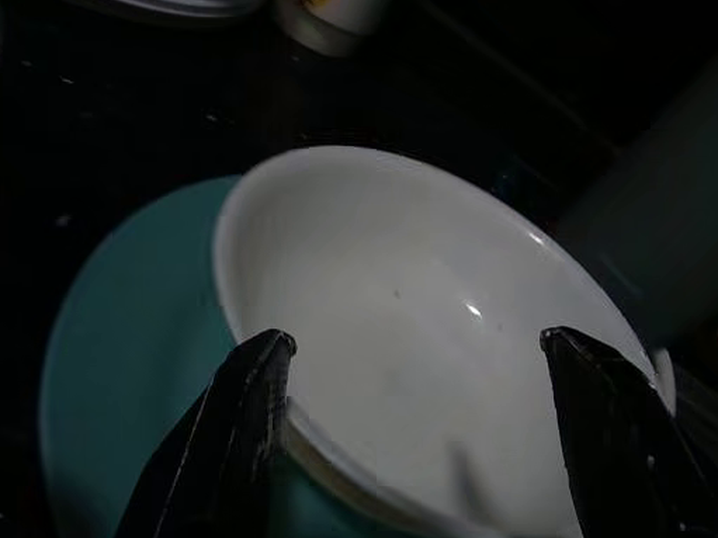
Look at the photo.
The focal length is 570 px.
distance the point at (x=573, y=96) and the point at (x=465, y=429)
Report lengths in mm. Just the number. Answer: 311
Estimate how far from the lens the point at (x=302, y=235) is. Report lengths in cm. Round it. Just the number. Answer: 20
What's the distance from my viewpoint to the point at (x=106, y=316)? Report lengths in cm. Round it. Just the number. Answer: 16
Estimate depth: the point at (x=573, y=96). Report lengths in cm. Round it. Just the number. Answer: 42
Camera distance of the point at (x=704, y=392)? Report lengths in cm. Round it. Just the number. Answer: 38
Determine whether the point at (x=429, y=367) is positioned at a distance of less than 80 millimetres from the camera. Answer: No.
